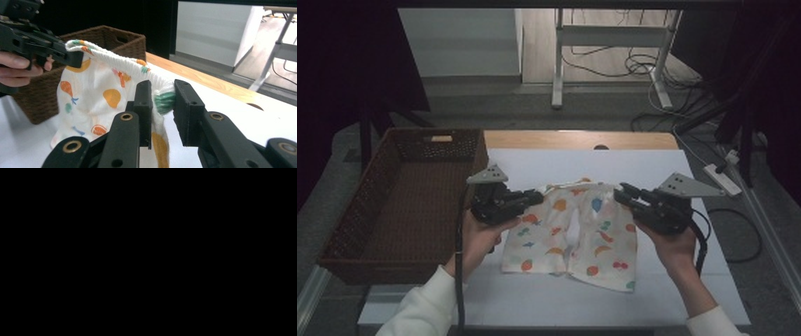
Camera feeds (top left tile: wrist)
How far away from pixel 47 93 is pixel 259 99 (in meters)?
0.563

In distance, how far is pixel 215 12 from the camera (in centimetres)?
152.8

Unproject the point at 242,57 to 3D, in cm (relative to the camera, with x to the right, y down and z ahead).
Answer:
(112.6, -32.0, 181.6)

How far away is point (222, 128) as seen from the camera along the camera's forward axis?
63mm

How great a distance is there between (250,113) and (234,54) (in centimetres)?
145.0

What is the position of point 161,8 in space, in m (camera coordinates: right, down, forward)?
(0.130, -0.709, 1.421)

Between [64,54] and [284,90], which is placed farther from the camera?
[284,90]

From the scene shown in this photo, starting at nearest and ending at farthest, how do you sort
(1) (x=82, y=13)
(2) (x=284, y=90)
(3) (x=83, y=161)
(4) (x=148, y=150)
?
(3) (x=83, y=161) < (4) (x=148, y=150) < (1) (x=82, y=13) < (2) (x=284, y=90)

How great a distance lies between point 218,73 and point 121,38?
1402mm

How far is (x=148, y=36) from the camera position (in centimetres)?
166.8

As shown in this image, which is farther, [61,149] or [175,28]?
[175,28]

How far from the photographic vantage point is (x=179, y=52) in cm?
204.0

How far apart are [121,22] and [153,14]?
342 millimetres

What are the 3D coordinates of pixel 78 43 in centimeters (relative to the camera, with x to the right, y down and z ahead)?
(-8.2, -4.8, 17.8)

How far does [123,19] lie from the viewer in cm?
138.4

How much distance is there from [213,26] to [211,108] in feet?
4.880

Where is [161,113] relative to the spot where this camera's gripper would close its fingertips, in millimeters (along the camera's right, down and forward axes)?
(-1, 12, -17)

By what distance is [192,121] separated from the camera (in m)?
0.077

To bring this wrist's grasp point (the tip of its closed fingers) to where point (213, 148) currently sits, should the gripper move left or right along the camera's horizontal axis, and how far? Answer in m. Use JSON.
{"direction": "right", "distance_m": 0.017}

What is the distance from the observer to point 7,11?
0.206 m

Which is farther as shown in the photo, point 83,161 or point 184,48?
point 184,48

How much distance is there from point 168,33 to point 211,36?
1.660ft

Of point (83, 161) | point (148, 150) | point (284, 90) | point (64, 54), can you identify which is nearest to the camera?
point (83, 161)

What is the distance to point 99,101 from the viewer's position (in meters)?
0.188

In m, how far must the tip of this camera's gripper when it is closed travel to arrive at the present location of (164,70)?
0.441

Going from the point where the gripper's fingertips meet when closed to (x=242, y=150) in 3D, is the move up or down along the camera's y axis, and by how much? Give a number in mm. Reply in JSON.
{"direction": "down", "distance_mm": 16}

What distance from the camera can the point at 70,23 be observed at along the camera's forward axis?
1.023 metres
